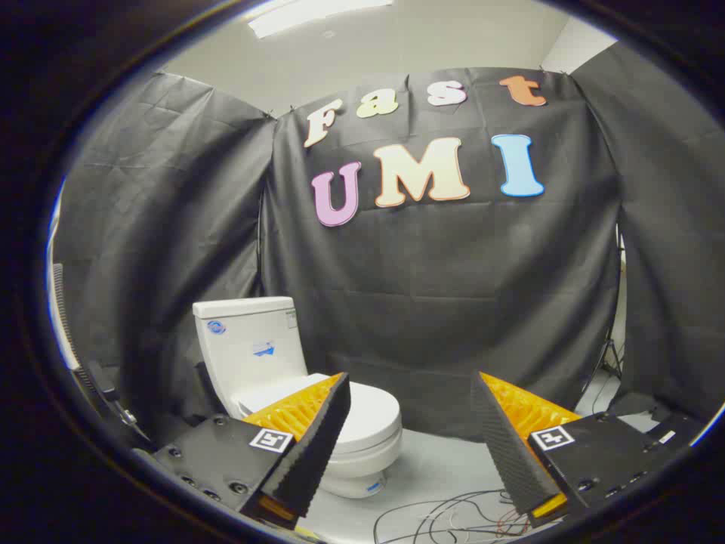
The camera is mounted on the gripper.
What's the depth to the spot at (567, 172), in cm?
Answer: 59.4 centimeters.
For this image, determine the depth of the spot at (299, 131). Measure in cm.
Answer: 120.0 centimeters.
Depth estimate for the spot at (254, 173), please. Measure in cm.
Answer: 114.6 centimeters.
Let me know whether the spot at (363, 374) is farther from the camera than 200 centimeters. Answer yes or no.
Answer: No.
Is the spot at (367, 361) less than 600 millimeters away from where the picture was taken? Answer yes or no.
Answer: No.
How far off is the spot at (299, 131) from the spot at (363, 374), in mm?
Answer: 1526 millimeters.
